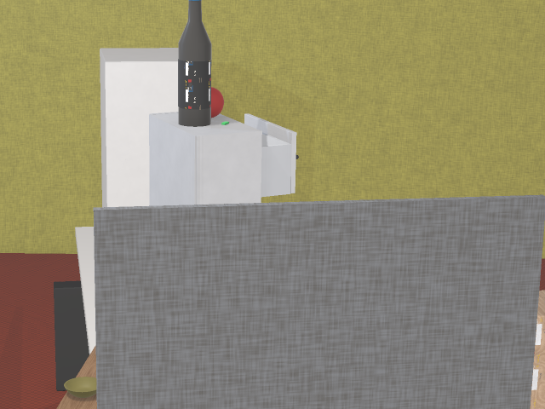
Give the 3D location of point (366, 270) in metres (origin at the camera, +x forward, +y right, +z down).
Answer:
(2.623, 0.200, 0.140)

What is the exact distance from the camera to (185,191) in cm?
281.3

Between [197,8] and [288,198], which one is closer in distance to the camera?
[197,8]

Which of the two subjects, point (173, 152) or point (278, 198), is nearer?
point (173, 152)

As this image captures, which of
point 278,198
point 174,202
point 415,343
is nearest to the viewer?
point 415,343

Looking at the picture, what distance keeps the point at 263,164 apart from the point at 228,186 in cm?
10.5

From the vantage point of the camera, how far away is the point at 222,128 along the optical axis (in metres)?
2.82

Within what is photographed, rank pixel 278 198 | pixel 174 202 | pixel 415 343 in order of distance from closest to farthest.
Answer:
pixel 415 343 < pixel 174 202 < pixel 278 198

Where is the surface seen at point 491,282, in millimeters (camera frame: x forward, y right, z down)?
(2684, 476, 169)

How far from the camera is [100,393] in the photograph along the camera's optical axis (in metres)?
2.58

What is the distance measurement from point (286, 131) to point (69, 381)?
0.80 metres

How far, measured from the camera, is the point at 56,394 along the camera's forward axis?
484.3 centimetres

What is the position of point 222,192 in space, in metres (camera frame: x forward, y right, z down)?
(2.790, -0.112, -0.026)

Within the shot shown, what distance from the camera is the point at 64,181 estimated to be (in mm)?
6555

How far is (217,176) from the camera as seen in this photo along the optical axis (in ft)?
9.10

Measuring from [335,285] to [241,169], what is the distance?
0.37 metres

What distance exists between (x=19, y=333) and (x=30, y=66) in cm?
158.1

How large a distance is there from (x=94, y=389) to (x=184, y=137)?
644 mm

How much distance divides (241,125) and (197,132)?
13.2 cm

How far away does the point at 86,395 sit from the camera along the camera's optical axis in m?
2.92

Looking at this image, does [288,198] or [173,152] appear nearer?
[173,152]

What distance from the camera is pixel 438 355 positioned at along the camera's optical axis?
2.71 metres

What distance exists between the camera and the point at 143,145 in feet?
18.62
